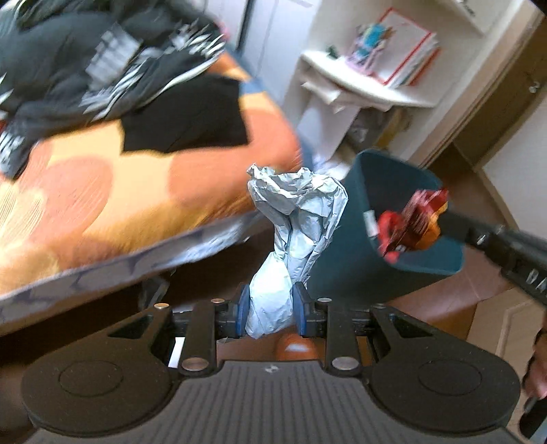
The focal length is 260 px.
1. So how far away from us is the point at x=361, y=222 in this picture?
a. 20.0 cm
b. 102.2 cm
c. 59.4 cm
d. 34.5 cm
d
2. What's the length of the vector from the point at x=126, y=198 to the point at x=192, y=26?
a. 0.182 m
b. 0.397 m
b
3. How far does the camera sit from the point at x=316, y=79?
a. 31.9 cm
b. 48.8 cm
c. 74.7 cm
c
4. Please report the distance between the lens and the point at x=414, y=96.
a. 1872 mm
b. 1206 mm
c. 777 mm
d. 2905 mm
c
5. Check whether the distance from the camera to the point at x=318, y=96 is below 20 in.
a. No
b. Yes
a
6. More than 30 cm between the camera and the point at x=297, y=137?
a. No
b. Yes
b
